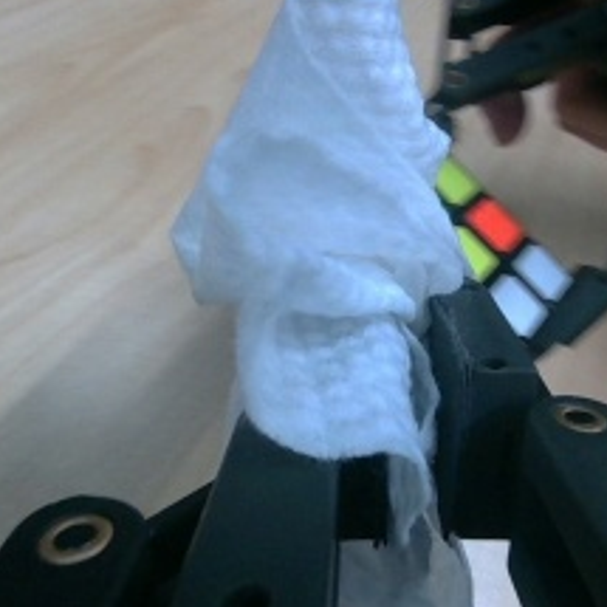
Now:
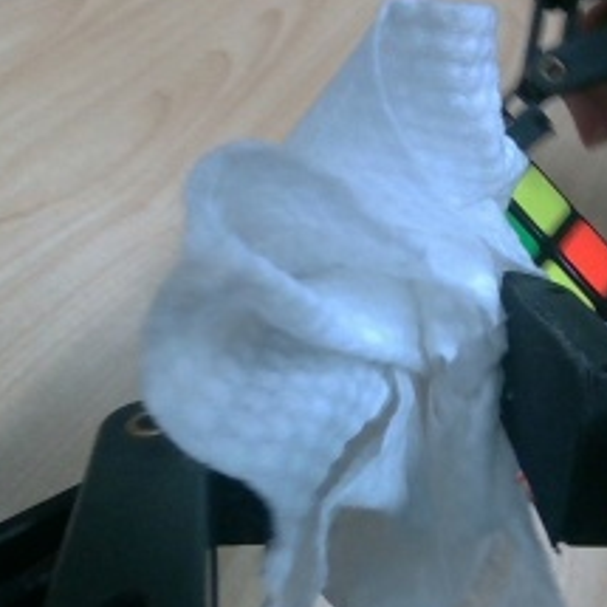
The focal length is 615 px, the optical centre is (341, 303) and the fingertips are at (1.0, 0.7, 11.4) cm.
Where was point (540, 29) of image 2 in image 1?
[449, 52]
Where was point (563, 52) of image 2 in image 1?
[466, 67]
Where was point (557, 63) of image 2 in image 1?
[462, 76]
